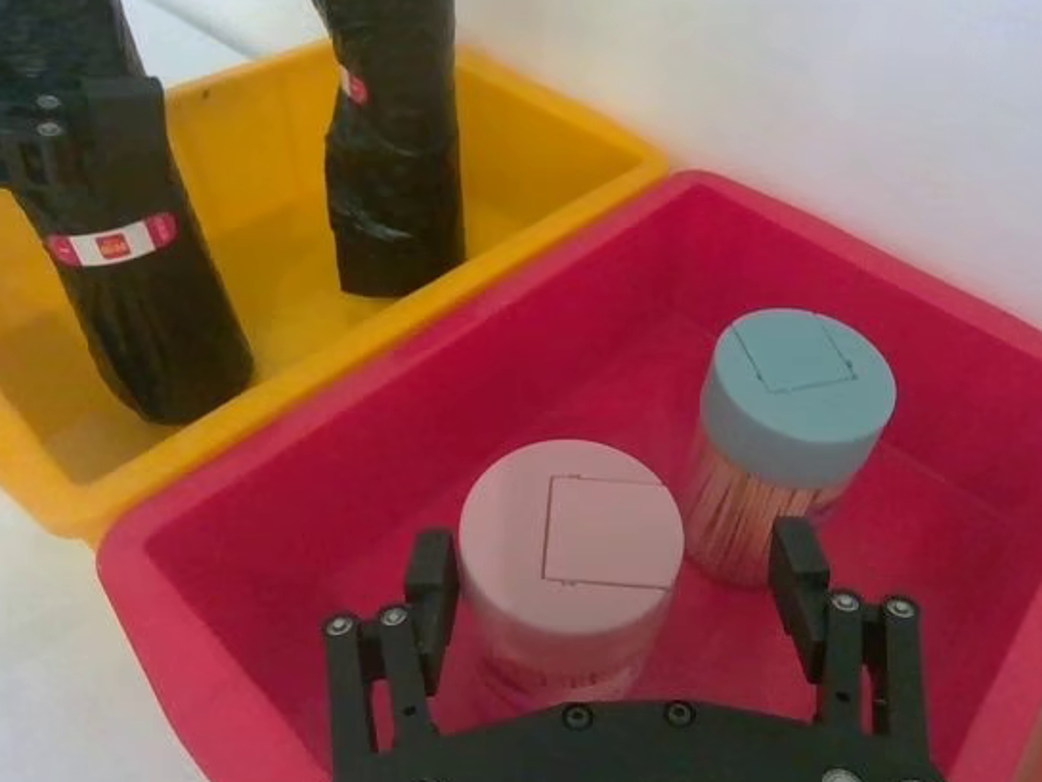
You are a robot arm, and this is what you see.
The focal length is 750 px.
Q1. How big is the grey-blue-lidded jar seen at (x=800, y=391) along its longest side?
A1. Around 8.5 cm long.

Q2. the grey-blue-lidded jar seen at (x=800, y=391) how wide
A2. Approximately 4.2 cm.

